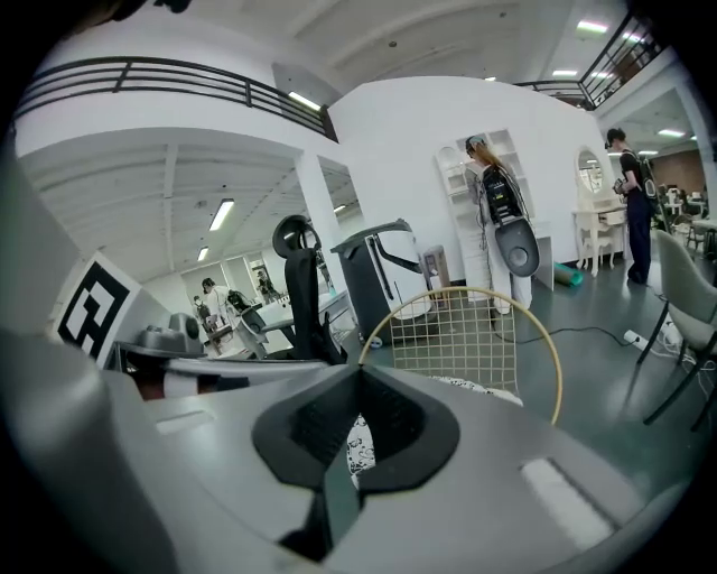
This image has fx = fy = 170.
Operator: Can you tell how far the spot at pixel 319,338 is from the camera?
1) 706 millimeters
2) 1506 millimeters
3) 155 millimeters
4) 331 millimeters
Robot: 1) 706 millimeters
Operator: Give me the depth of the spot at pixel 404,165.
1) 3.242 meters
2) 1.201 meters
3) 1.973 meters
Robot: 3) 1.973 meters
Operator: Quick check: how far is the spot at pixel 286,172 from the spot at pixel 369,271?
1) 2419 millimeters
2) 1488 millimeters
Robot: 1) 2419 millimeters
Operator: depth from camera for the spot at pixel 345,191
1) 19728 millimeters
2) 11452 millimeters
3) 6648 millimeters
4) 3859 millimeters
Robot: 4) 3859 millimeters
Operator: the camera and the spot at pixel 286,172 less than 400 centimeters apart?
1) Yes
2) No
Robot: 1) Yes
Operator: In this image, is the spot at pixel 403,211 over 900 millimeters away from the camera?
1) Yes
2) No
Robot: 1) Yes
